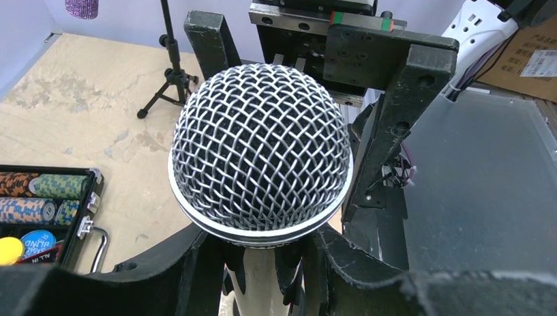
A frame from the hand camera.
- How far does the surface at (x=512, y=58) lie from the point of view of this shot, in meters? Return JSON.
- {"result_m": 0.726}
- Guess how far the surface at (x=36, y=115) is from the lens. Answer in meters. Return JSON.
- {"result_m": 0.583}
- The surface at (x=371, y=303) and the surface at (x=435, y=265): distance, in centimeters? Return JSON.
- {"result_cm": 54.3}
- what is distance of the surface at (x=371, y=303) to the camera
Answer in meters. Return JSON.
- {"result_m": 0.047}
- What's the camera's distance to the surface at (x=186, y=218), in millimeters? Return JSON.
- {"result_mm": 501}
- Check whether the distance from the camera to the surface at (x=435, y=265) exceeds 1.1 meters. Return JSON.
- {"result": false}
